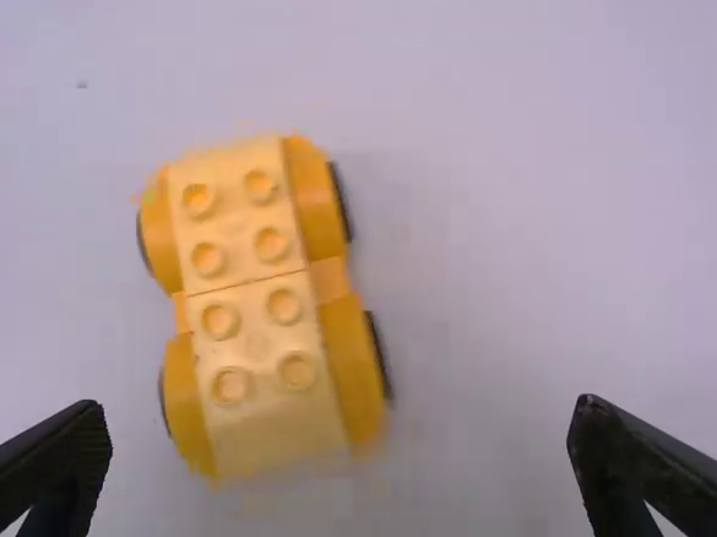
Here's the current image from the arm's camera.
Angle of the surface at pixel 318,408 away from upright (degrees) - 70 degrees
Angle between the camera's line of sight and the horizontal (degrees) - 78 degrees
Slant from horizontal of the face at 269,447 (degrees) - 42 degrees
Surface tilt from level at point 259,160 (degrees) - 14 degrees
